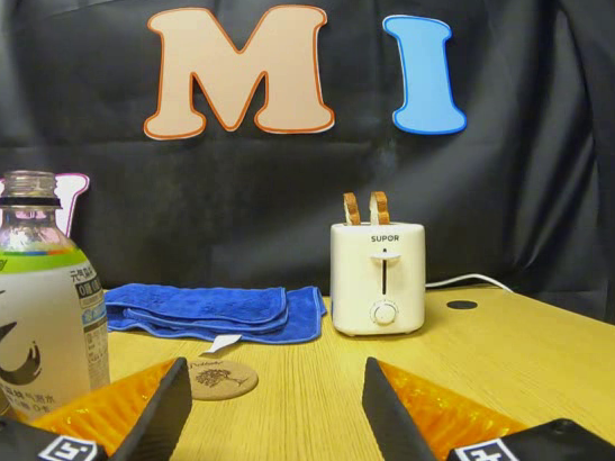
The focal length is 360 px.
[request] Measure how far the round brown coaster @ (222,380) and the white toaster @ (379,278) are from each other. A rough figure will do. Reply in plain English.
[reply] My estimate is 0.24 m.
[request] How wide is the white toaster, so I know how far to open the claw? A rough figure will do. Reply in plain English.
[reply] The white toaster: about 0.13 m.
[request] How far off is the folded blue towel from whoever took this picture? A rough figure will do. Reply in plain English.
[reply] 0.53 m, roughly.
[request] how far away is the round brown coaster from the camera in this shot
A rough figure will do. Reply in plain English.
[reply] It's roughly 0.34 m from the lens.
